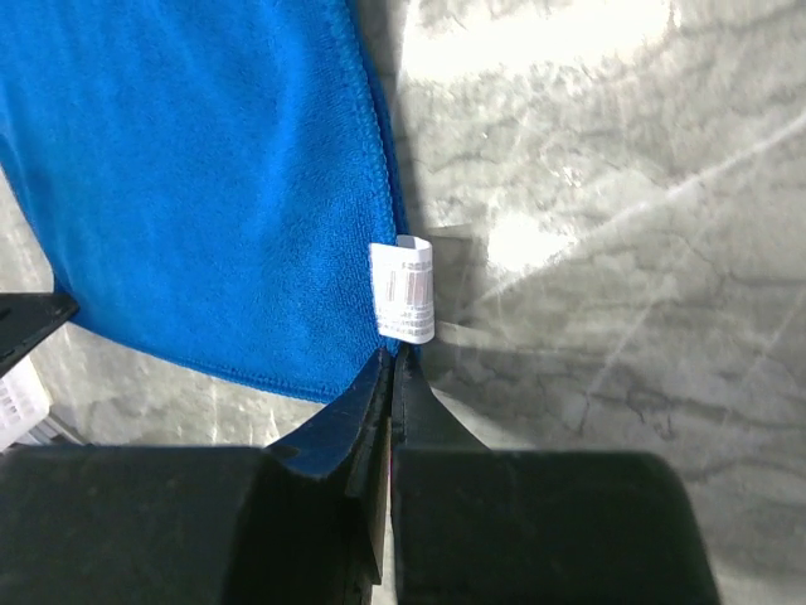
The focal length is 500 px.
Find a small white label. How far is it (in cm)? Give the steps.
Position in the image: (404, 265)
Edges: (401, 236), (403, 340)
Size in the image = sqrt((403 - 401)**2 + (340 - 236)**2) = 104 px
Real size ~ 2.9 cm
Distance from the camera = focal length * real size / size in the image = 500 * 2.9 / 104 = 13.9 cm
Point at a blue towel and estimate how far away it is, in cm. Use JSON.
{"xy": [197, 156], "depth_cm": 18.4}
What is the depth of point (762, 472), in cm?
10.0
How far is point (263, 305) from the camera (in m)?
0.189
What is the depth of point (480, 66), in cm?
10.7
